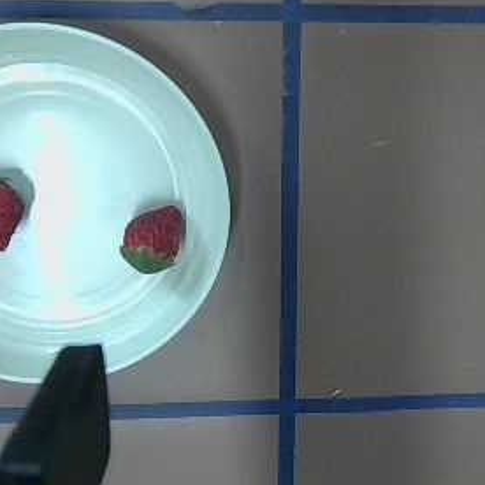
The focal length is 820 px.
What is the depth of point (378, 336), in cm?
49.3
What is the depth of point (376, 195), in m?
0.475
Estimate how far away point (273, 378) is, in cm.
49.3
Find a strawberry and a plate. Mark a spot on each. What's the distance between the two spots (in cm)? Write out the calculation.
Strawberry: pixel (152, 238), depth ≈ 43.4 cm
Plate: pixel (46, 106), depth ≈ 44.0 cm
Gap across the image ≈ 9.1 cm
Depth gap = 44.0 − 43.4 = 0.6 cm
Total distance = √(gap across the image² + depth gap²) = √(9.1² + 0.6²) = 9.1 cm
